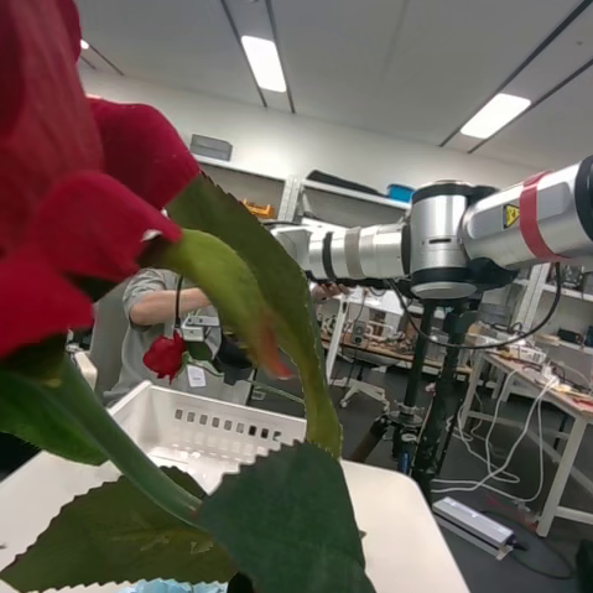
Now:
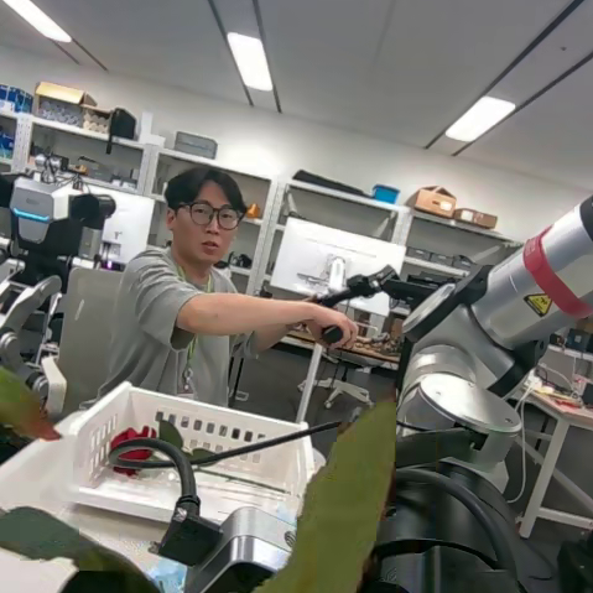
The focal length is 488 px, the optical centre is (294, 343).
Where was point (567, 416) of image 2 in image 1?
[585, 414]
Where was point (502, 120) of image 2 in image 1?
[518, 116]
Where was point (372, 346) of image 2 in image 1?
[387, 345]
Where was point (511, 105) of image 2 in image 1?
[527, 101]
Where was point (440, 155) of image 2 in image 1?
[455, 153]
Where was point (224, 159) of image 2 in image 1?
[239, 160]
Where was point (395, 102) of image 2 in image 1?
[409, 100]
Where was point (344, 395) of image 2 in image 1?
[360, 394]
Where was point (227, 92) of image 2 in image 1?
[241, 94]
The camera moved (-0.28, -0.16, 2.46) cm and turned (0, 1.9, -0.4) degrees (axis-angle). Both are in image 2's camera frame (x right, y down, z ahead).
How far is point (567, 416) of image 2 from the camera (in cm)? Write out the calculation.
Match in image 1: (585, 414)
Lens distortion: small
Corrected for the turn = (585, 414) rotated by (0, -1.9, 0.4) degrees = (563, 415)
Shift in x = 563 - 567 = -4 px, too small to triangulate
Depth: about 245.0 cm
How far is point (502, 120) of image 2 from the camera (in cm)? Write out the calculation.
Match in image 1: (518, 116)
Lens distortion: small
Corrected for the turn = (518, 116) rotated by (0, -1.9, 0.4) degrees = (500, 121)
Shift in x = 500 - 502 = -2 px, too small to triangulate
Depth: about 443.4 cm
